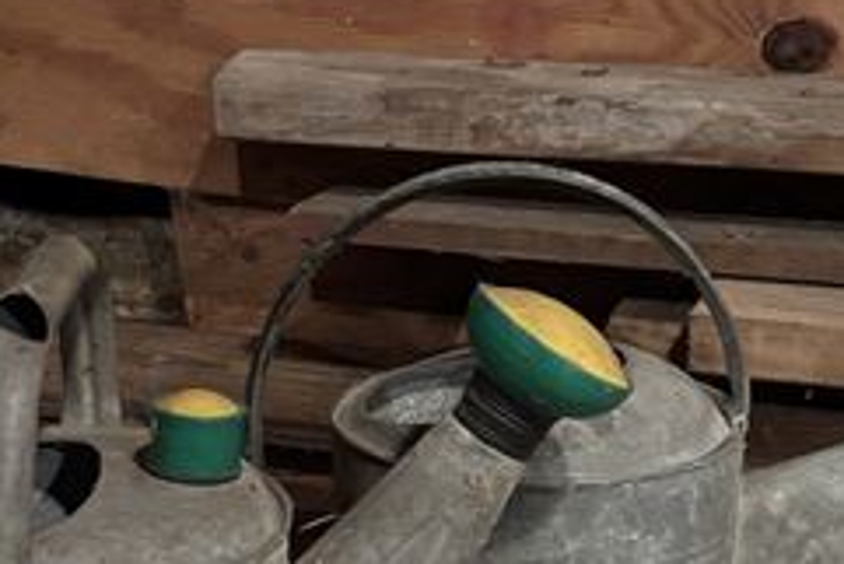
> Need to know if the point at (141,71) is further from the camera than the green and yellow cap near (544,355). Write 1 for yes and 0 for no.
1
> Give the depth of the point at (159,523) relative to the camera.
129.0 centimetres.
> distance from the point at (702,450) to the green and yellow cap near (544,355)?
20.9 centimetres.
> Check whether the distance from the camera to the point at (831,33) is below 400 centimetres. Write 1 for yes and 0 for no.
1
